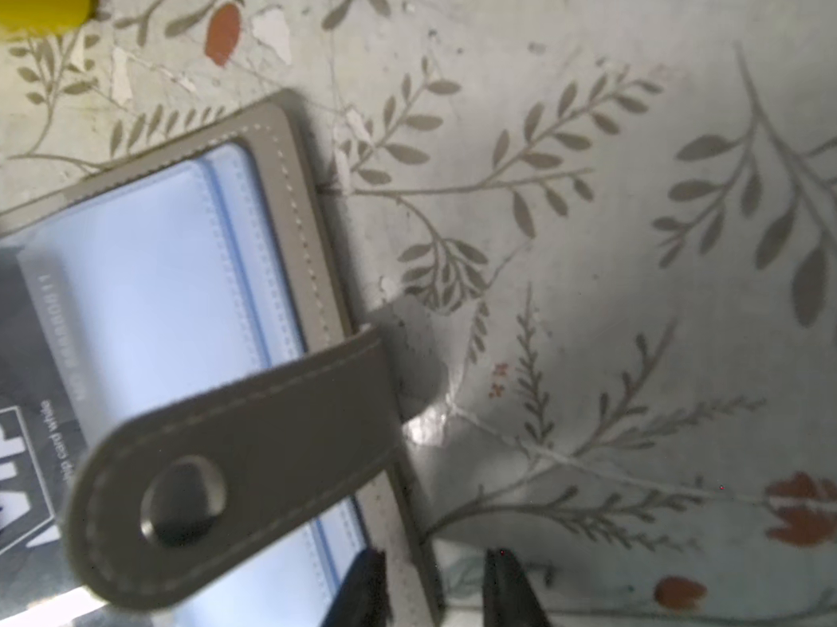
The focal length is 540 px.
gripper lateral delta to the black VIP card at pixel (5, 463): left: 95 millimeters
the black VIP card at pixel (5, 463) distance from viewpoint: 120 millimeters
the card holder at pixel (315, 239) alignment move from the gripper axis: left: 21 millimeters, then up: 48 millimeters
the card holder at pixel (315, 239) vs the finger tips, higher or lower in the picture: higher
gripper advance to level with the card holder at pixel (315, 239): 29 millimeters
